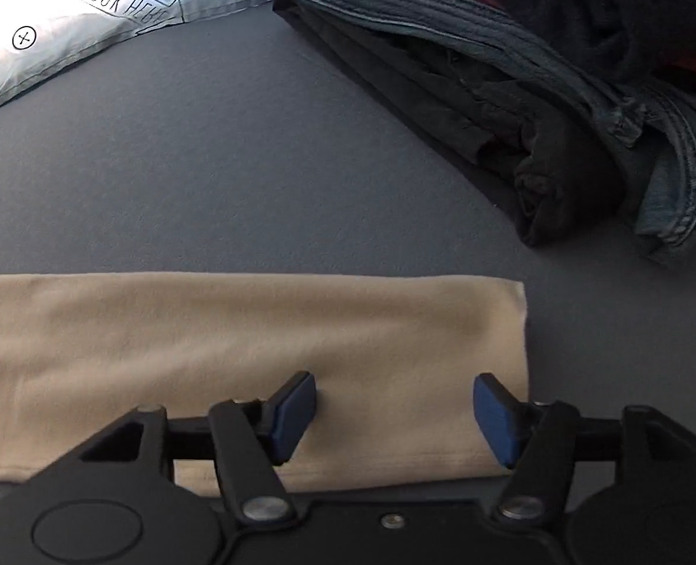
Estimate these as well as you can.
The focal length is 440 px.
- I need to know if the spot at pixel (56, 72) is closer than 0.6 m to the camera. Answer yes or no.
- yes
- How far are the spot at pixel (465, 418) and the spot at pixel (56, 72) from each other?
- 0.483 m
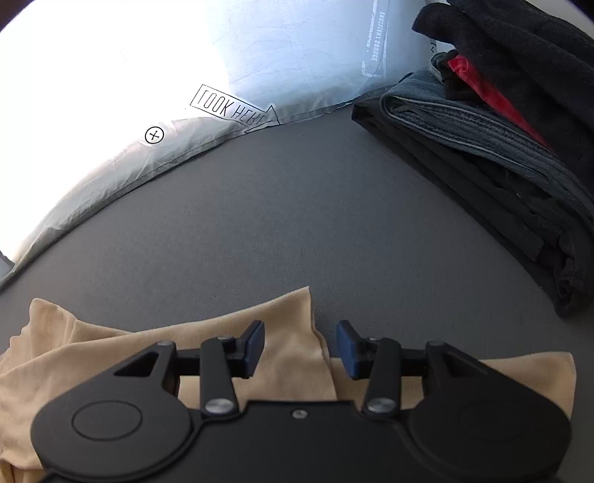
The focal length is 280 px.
- I need to know if the spot at pixel (284, 191) is closer than 0.2 m to the camera. Answer yes or no.
- no
- How far are the spot at pixel (284, 191) and the spot at pixel (221, 57) from each other?
- 0.231 m
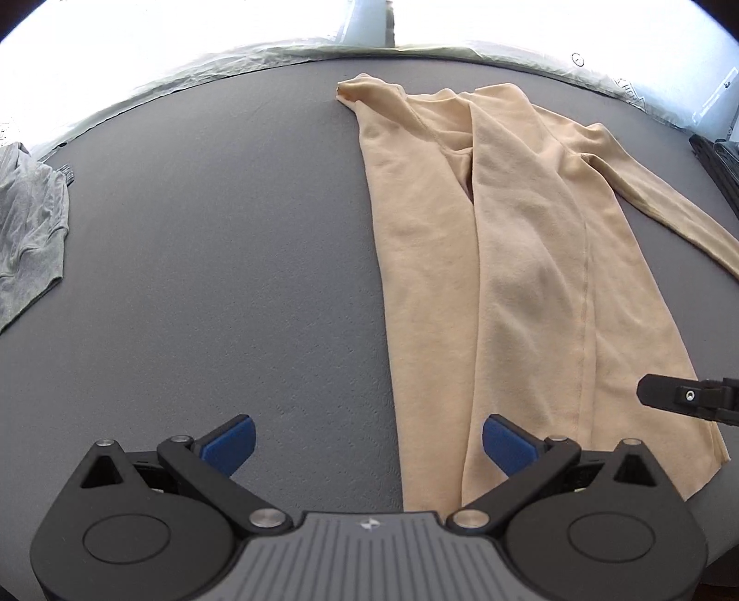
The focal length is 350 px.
- I need to know if the spot at pixel (484, 200) is closer than 0.5 m to the camera. Answer yes or no.
- yes
- How far are the spot at pixel (554, 315) and the spot at pixel (547, 142) from each other?
- 0.239 m
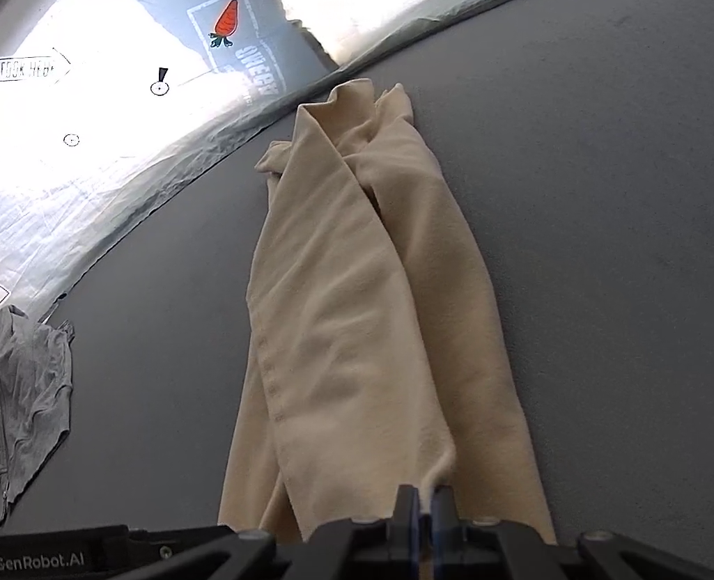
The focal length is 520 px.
- I need to know if the spot at pixel (658, 161) is closer than 0.14 m to the camera. Answer yes or no.
- no
- How far are the spot at pixel (586, 279) and the spot at pixel (579, 556) from each other?
- 0.205 m
